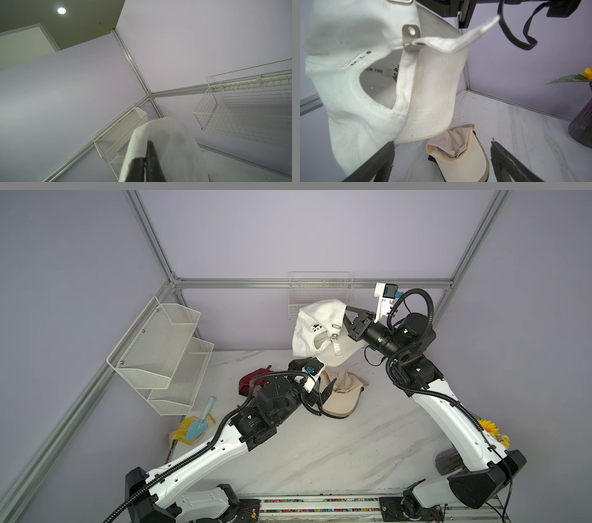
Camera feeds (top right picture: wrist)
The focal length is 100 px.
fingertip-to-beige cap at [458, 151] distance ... 0.355 metres
